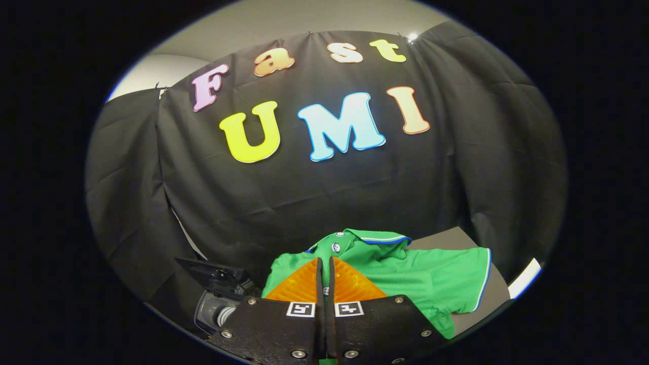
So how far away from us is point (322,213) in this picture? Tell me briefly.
32.6 inches, roughly.
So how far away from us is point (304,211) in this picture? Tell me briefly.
32.4 inches, roughly.
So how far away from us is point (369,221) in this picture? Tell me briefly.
32.7 inches, roughly.
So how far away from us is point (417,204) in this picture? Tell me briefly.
31.2 inches, roughly.
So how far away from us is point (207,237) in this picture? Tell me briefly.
28.4 inches, roughly.
